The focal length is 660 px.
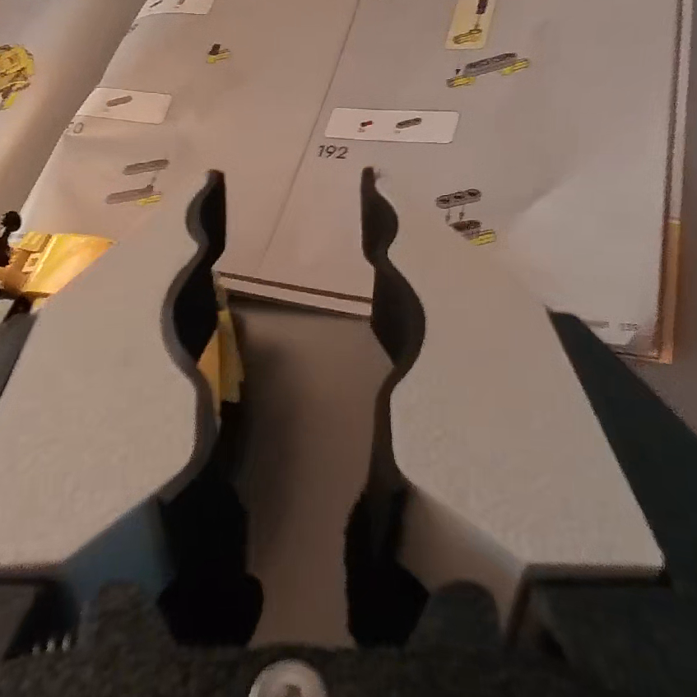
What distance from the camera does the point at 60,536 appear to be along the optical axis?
0.07m

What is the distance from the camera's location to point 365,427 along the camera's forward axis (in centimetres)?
21.4

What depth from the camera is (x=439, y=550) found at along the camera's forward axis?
74mm

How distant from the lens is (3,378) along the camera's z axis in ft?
0.27

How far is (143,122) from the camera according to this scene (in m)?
0.29

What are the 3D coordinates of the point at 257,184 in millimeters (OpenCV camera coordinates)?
(-39, -69, 261)

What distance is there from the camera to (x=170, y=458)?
0.244 ft

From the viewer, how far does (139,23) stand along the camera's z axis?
31.0 centimetres

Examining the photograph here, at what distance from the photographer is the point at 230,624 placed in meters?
0.20

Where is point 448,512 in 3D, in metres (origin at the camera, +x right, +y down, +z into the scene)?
(0.009, 0.016, 0.072)

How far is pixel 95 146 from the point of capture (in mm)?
286

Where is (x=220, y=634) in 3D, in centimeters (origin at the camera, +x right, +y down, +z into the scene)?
(-3.8, 7.8, 19.9)
